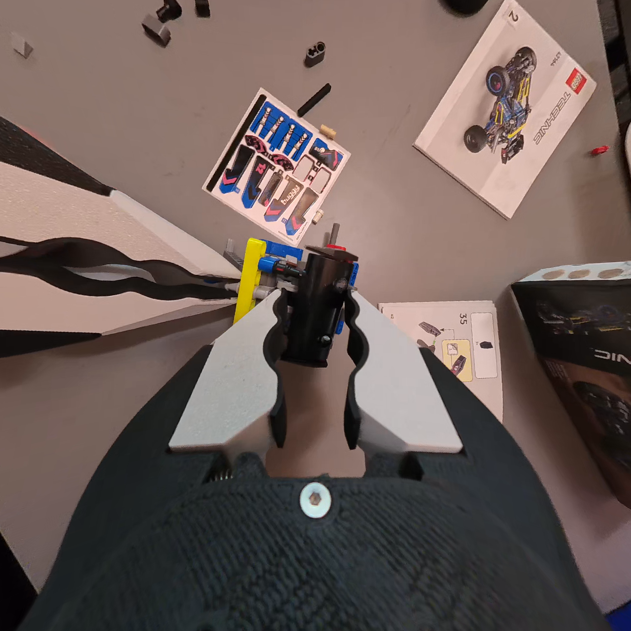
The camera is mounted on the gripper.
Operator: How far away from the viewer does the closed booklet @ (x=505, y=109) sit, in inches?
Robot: 8.4 inches.
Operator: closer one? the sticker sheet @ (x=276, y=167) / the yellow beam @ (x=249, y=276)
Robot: The yellow beam.
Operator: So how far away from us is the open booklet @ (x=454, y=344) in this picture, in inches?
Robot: 8.8 inches.
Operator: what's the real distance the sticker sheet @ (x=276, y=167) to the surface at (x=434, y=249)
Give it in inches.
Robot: 5.6 inches.
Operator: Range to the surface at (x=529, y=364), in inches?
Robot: 9.6 inches.
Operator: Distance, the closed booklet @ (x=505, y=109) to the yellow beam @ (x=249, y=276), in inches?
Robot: 9.8 inches.
